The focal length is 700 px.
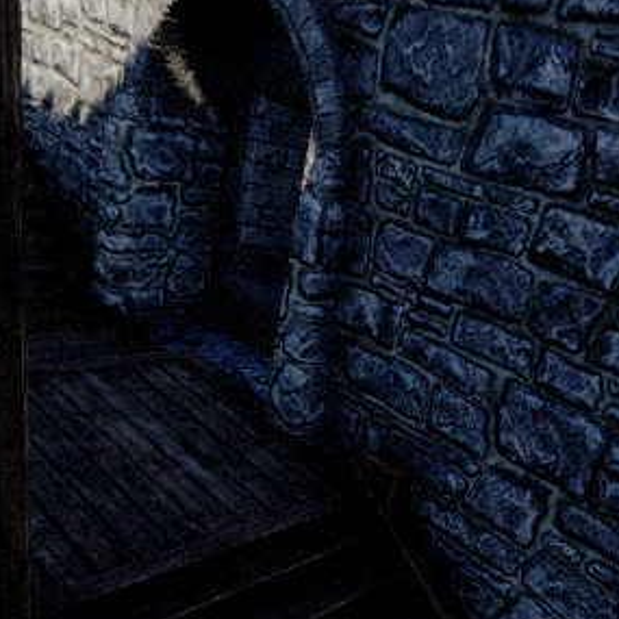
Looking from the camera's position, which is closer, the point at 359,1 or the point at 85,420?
the point at 359,1

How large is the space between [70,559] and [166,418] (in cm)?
210

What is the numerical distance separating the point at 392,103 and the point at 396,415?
2.31 metres

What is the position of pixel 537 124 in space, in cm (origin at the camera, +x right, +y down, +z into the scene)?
(143, -111, 447)

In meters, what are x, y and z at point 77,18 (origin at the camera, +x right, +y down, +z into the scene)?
(-2.48, -3.08, 8.85)

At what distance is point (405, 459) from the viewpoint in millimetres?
5469

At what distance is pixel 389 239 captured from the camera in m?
5.46

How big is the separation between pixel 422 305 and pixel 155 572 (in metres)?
2.66

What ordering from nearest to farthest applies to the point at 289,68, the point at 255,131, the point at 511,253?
the point at 511,253
the point at 289,68
the point at 255,131

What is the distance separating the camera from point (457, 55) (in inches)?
194

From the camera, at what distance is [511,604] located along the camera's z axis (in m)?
4.73

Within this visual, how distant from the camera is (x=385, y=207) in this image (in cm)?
548

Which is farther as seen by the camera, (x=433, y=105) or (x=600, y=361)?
(x=433, y=105)

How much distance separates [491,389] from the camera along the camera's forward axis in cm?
480

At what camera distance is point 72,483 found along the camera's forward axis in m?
5.27

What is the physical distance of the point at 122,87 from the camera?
8015 mm

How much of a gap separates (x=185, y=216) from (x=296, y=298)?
3173mm

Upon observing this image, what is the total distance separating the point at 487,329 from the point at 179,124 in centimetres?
480

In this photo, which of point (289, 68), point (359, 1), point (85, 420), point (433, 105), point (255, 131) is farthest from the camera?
point (255, 131)

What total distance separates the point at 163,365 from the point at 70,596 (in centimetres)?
361

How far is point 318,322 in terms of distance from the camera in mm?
5933

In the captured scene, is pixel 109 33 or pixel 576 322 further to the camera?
pixel 109 33

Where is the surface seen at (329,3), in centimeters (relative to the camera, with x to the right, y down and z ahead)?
(20, -223, 580)
